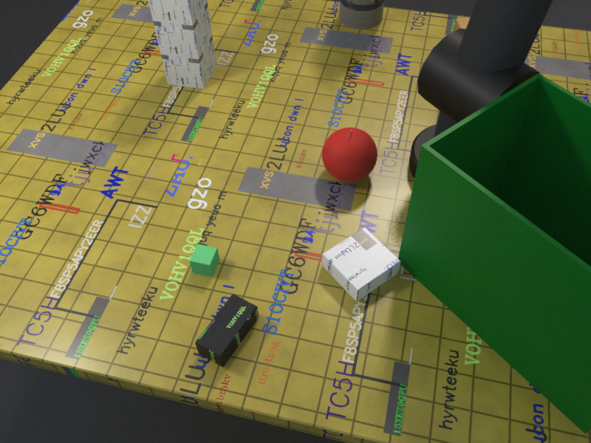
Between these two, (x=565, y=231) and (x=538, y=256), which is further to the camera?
(x=565, y=231)

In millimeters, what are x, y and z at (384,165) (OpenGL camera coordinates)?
(140, 88, -922)

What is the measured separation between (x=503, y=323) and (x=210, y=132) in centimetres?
55.5

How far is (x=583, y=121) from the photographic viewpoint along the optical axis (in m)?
0.69

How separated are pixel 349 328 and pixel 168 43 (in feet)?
1.89

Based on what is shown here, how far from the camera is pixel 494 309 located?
67.7cm

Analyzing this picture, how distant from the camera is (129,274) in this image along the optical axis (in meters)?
0.80

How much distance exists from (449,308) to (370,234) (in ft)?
0.47

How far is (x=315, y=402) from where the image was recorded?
2.243ft

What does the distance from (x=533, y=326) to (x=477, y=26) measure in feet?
1.19

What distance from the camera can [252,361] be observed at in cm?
71.7

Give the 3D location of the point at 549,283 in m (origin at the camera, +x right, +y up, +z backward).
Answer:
(0.251, -0.062, -0.580)

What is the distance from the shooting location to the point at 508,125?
0.74m

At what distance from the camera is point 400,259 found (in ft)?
2.61

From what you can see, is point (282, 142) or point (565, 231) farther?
point (282, 142)

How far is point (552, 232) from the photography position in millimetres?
815

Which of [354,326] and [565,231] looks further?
[565,231]
